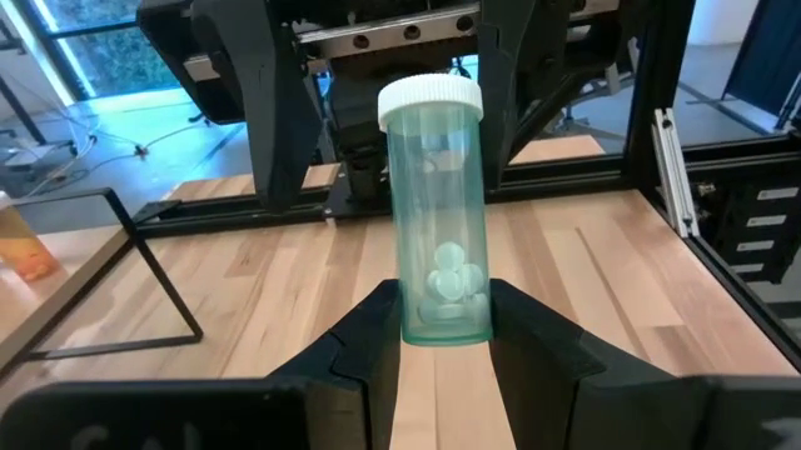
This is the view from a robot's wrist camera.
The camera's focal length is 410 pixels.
| the teal-green medicine bottle overall length (cm) | 6.6 |
| true width of the teal-green medicine bottle (cm) | 2.3 |
| depth to the teal-green medicine bottle (cm) | 10.1 |
